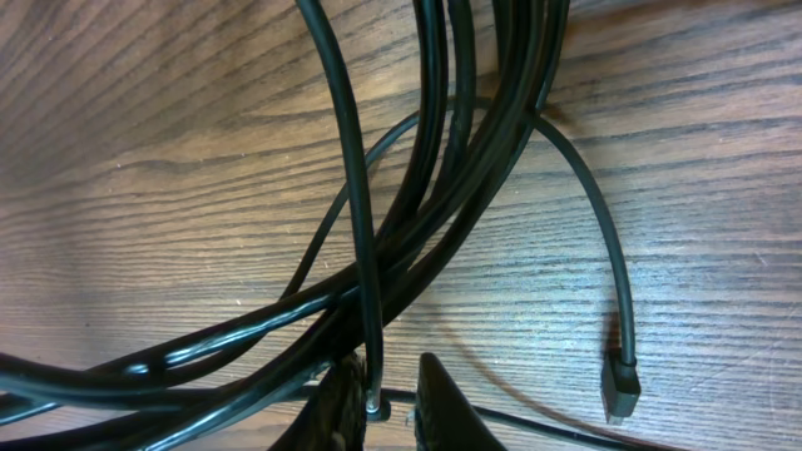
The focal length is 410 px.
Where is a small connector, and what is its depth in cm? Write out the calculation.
Location: (619, 375)
Edges: (602, 387), (639, 387)
Apparent span = 639 - 602 = 37 px
Physical span ~ 1.2 cm
Depth = focal length * physical span / apparent span = 410 * 1.2 / 37 = 13.3 cm
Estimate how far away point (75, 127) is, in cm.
19.7
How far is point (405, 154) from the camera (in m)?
0.139
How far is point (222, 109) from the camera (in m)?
0.160
